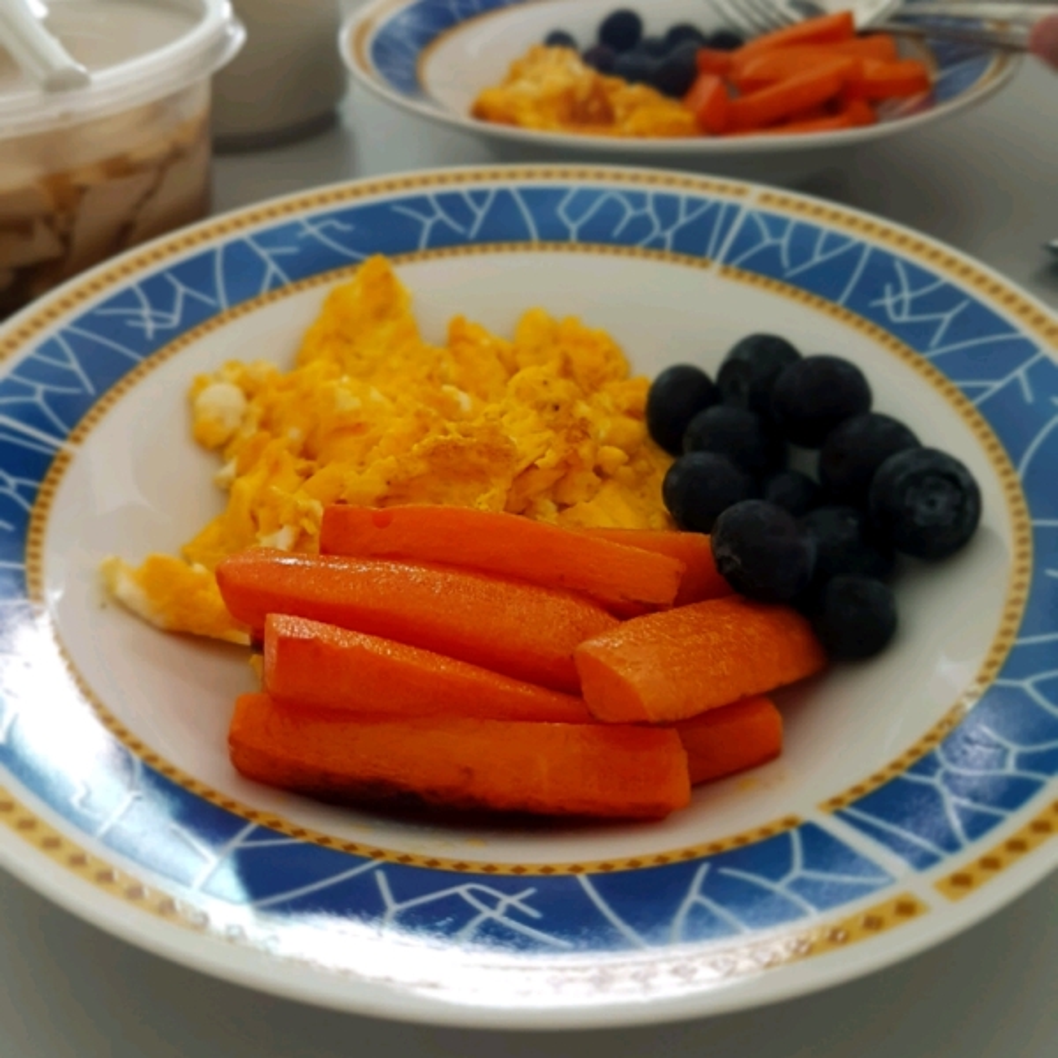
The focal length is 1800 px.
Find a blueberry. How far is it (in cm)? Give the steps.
Pixel: (924, 503)
Edges: (886, 461), (961, 545)
Size in pixels = √((961 − 886)² + (545 − 461)²) = 113 px
True size ≈ 1.9 cm
Distance from the camera = focal length × true size ÷ size in pixels = 1800 × 1.9 ÷ 113 = 30.3 cm
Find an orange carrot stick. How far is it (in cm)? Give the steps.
Pixel: (461, 762)
Edges: (228, 745), (686, 780)
Size in pixels = √((686 − 228)² + (780 − 745)²) = 459 px
True size ≈ 7.0 cm
Distance from the camera = focal length × true size ÷ size in pixels = 1800 × 7.0 ÷ 459 = 27.5 cm
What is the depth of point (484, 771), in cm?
27.2
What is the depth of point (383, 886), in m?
0.245
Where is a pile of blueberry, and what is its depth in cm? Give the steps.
Pixel: (799, 508)
Edges: (665, 371), (933, 561)
Size in pixels = √((933 − 665)² + (561 − 371)²) = 329 px
True size ≈ 5.8 cm
Distance from the camera = focal length × true size ÷ size in pixels = 1800 × 5.8 ÷ 329 = 31.7 cm
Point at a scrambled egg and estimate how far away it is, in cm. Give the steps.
Pixel: (404, 438)
Edges: (108, 559), (648, 385)
Size in pixels = √((648 − 108)² + (559 − 385)²) = 567 px
True size ≈ 10.6 cm
Distance from the camera = focal length × true size ÷ size in pixels = 1800 × 10.6 ÷ 567 = 33.7 cm
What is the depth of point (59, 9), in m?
0.416
